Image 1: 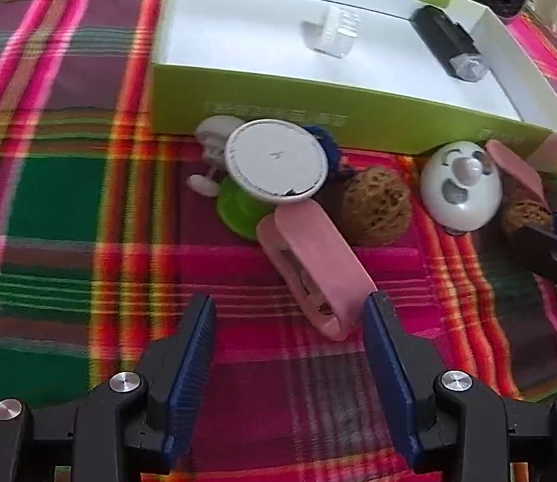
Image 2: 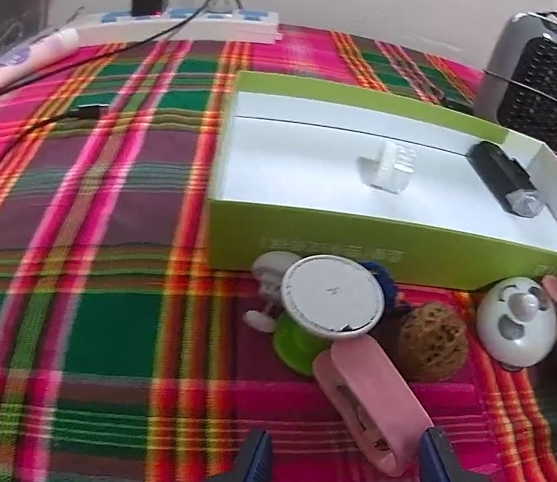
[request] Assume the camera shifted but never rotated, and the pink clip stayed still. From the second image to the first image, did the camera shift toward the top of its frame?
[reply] no
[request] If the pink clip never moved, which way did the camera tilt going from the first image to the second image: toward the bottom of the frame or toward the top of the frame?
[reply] toward the top of the frame
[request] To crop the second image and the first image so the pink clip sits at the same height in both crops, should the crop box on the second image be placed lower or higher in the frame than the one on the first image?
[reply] lower
